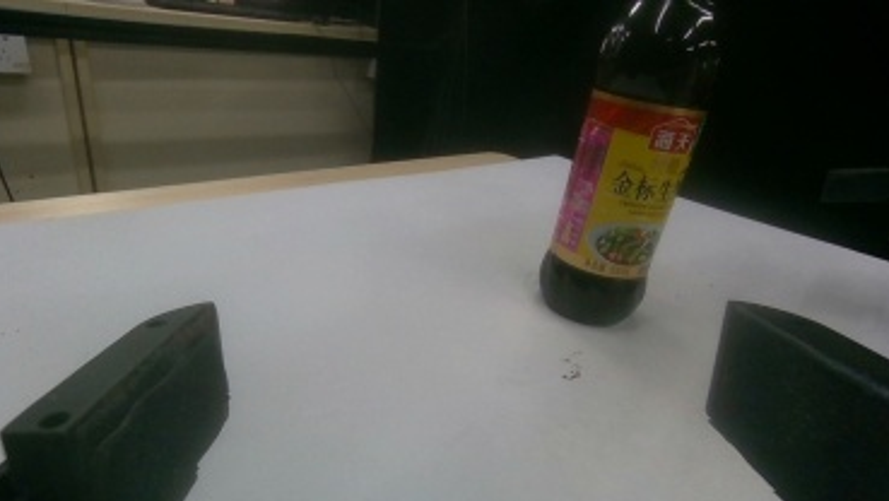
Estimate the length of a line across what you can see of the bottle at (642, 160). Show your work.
Physical span ~ 5.7 cm
Opposite edges: (579, 143), (684, 172)
Apparent span = sqrt((684 - 579)**2 + (172 - 143)**2) = 109 px
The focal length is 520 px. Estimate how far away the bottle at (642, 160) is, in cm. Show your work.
Distance = focal length * physical span / apparent span = 520 * 5.7 / 109 = 27.2 cm
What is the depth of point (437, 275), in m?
0.356
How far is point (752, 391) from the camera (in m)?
0.084
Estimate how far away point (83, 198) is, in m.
0.429
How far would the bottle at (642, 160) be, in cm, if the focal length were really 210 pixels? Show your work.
Distance = focal length * physical span / apparent span = 210 * 5.7 / 109 = 11.0 cm
